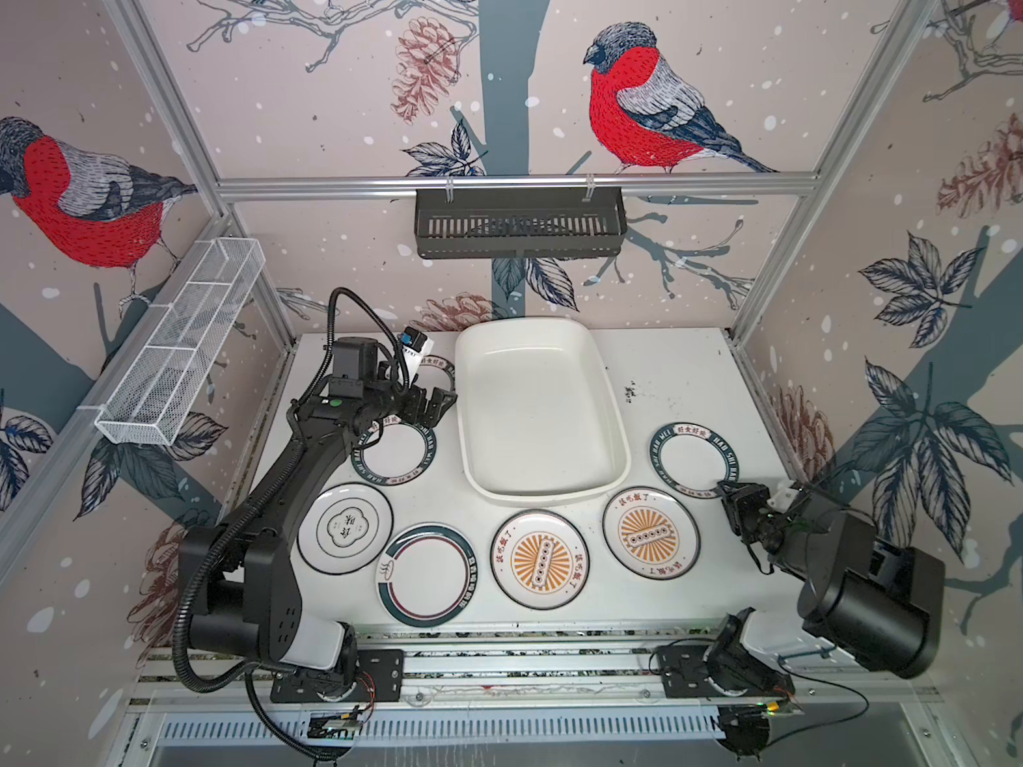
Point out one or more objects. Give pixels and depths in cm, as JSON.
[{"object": "green ring plate", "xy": [693, 460], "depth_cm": 99.3}, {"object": "white plastic bin", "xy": [540, 419], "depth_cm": 105.9}, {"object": "white plate black cloud emblem", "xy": [344, 528], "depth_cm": 90.5}, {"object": "horizontal aluminium frame bar", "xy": [773, 183], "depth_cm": 94.9}, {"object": "black wire shelf basket", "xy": [451, 223], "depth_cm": 95.6}]
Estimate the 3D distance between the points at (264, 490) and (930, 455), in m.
0.922
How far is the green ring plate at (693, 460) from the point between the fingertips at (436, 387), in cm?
56.3
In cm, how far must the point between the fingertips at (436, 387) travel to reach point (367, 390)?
17.5
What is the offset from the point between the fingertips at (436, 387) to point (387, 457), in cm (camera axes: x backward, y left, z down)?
-14.5, 12.0, 15.2
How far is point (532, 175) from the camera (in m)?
0.958
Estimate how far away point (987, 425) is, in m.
0.626
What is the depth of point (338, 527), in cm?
90.8
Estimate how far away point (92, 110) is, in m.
0.683
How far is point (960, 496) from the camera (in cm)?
66.9
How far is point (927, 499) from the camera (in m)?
0.721
